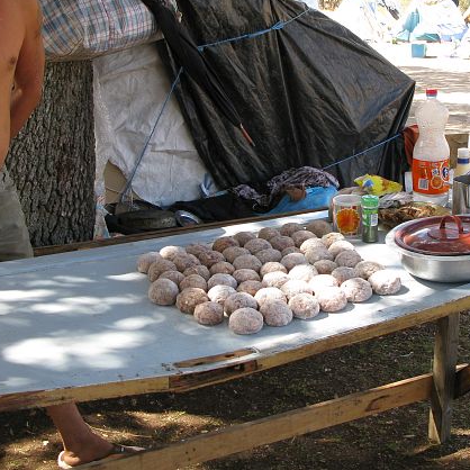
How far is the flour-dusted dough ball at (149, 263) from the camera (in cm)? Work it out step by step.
Edge pixels: (138, 260), (166, 260)
Physical span ≈ 9.5 cm
Apparent span = 166 - 138 = 28 px
Focal length ≈ 760 px
Depth = focal length * physical span / apparent span = 760 * 9.5 / 28 = 257.9 cm
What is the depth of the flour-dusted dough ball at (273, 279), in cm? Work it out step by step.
Edge pixels: (262, 277), (289, 279)
Physical span ≈ 8.1 cm
Apparent span = sqrt((289 - 262)^2 + (279 - 277)^2) = 27 px
Depth = focal length * physical span / apparent span = 760 * 8.1 / 27 = 228.0 cm
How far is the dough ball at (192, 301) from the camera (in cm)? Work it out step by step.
Edge pixels: (179, 309), (203, 289)
Physical span ≈ 9.3 cm
Apparent span = sqrt((203 - 179)^2 + (309 - 289)^2) = 31 px
Depth = focal length * physical span / apparent span = 760 * 9.3 / 31 = 228.0 cm
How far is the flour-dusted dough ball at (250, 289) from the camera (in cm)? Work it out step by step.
Edge pixels: (236, 289), (265, 286)
Physical span ≈ 8.6 cm
Apparent span = sqrt((265 - 236)^2 + (289 - 286)^2) = 29 px
Depth = focal length * physical span / apparent span = 760 * 8.6 / 29 = 225.4 cm
